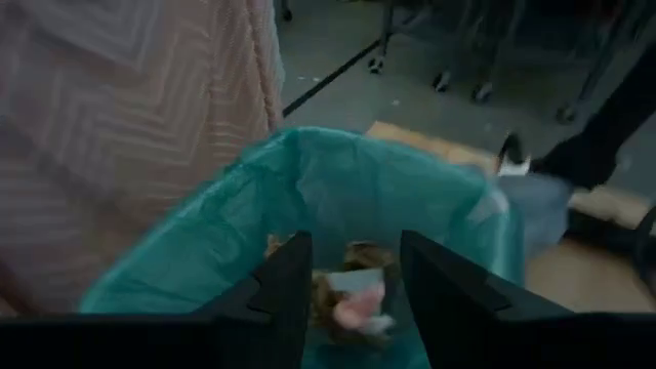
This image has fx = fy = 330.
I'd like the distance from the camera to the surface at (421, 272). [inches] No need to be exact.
Roughly 3 in.
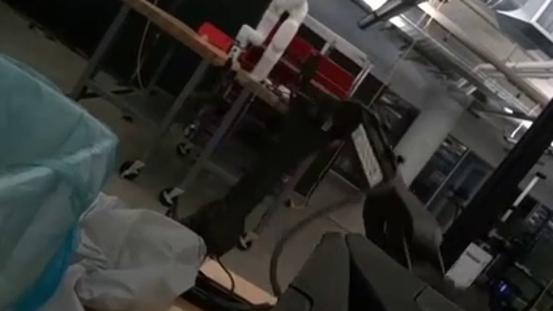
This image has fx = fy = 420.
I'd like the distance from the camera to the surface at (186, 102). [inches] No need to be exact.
Roughly 112 in.
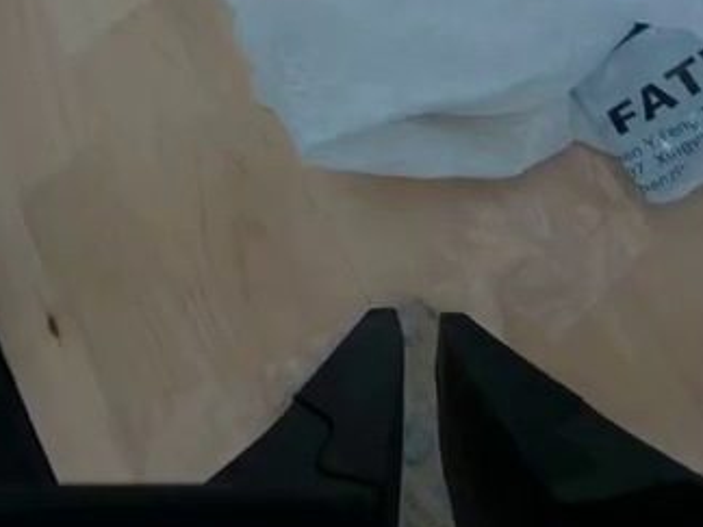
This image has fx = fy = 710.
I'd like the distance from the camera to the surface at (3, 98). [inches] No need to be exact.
Roughly 10 in.
